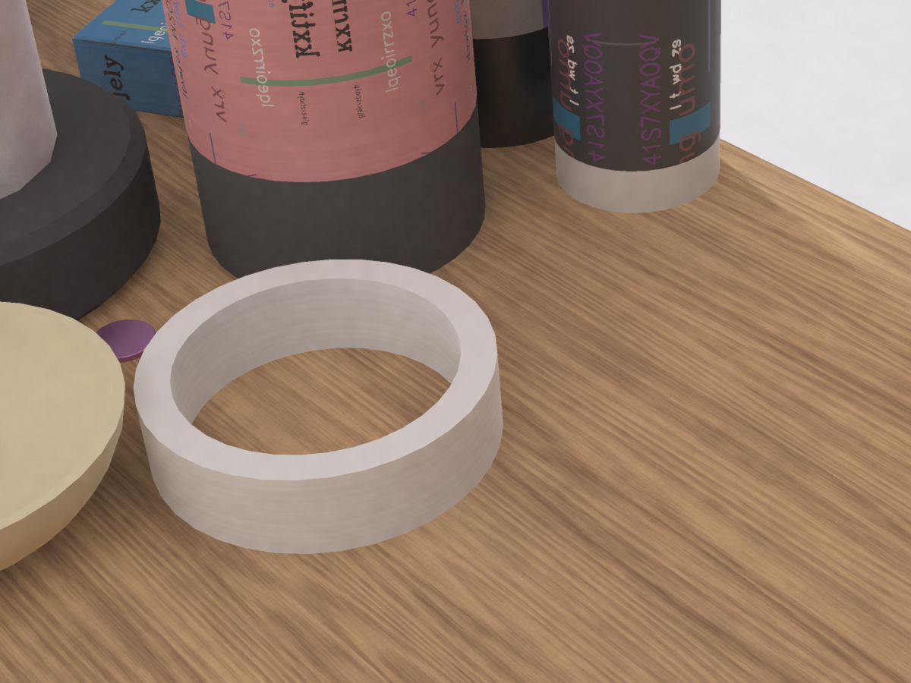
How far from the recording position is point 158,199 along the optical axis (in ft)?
1.925

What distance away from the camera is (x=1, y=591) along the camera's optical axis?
0.454 m

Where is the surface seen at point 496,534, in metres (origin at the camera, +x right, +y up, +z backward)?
(0.010, -0.048, -0.457)

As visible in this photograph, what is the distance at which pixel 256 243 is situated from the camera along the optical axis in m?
0.542

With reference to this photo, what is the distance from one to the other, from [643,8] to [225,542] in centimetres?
19.5

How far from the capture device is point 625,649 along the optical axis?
1.385ft

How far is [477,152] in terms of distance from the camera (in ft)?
1.831

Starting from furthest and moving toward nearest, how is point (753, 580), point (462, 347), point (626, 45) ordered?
point (626, 45), point (462, 347), point (753, 580)

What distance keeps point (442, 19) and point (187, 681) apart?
0.199 m

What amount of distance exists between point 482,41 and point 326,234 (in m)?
0.095

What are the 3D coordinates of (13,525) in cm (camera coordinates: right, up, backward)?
(-10.2, -4.2, -42.6)

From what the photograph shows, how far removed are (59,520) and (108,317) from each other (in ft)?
0.386

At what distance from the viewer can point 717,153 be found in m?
0.577

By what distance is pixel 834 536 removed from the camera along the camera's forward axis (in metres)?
0.447

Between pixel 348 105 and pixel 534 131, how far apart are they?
0.370 feet

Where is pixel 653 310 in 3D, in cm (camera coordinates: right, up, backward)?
(5.7, 0.9, -52.8)

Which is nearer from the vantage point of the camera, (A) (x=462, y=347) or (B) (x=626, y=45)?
(A) (x=462, y=347)

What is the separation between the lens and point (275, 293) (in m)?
0.510

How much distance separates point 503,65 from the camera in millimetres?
590

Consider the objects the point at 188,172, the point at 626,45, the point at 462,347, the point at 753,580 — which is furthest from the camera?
the point at 188,172

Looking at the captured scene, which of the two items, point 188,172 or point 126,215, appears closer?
point 126,215

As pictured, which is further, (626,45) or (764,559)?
(626,45)

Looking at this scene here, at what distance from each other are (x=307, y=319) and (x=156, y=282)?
65 millimetres
